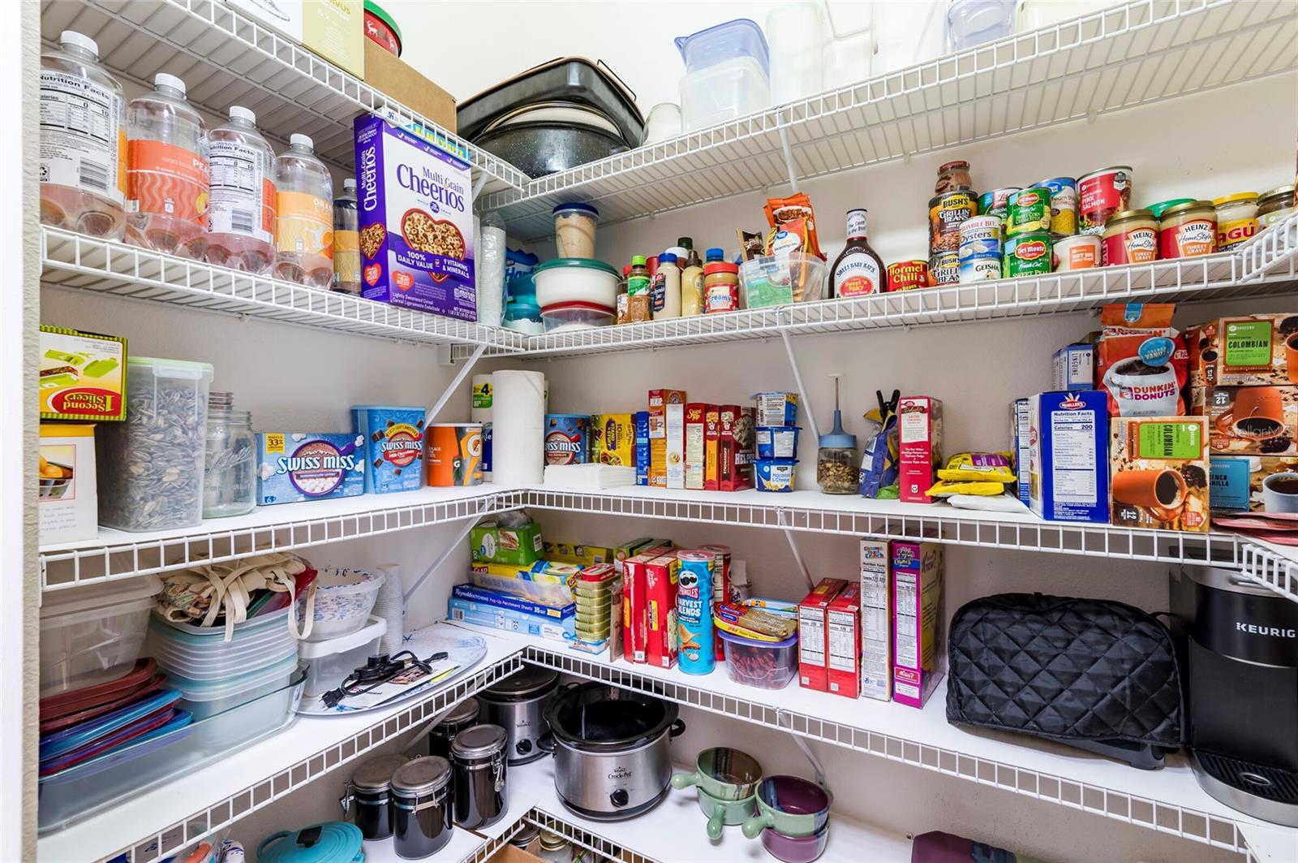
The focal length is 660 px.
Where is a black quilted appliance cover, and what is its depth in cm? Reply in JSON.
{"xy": [1063, 670], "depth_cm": 102.3}
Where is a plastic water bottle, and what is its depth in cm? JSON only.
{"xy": [82, 140], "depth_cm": 83.6}
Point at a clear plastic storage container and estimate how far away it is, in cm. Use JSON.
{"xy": [156, 447], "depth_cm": 94.1}
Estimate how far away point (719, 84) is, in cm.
131.6
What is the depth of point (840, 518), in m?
1.155
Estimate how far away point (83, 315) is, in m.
1.060
